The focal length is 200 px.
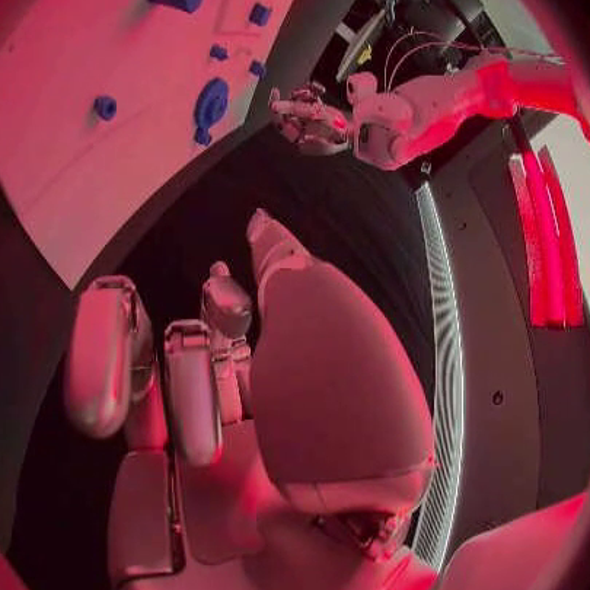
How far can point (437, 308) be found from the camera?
1.46 metres

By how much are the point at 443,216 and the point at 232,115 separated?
98.86 inches

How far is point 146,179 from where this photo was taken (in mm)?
180

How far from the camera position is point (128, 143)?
4.82 inches

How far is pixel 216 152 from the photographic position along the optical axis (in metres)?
0.35

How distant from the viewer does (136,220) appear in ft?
0.71

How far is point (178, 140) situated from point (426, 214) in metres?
2.70

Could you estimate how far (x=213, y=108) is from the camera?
198 millimetres

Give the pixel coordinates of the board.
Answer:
[61, 115]

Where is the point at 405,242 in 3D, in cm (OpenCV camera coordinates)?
(96.9, -36.6, 156.4)

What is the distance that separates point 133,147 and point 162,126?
4.1cm

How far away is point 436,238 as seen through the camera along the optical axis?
6.027 feet

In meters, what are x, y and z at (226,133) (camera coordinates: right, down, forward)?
(-0.122, -0.245, 0.309)

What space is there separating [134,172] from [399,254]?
63.35 inches

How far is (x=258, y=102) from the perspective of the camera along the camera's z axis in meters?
0.36

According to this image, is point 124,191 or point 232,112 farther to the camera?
point 232,112

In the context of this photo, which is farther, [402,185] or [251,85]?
[402,185]

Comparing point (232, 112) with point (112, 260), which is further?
point (232, 112)
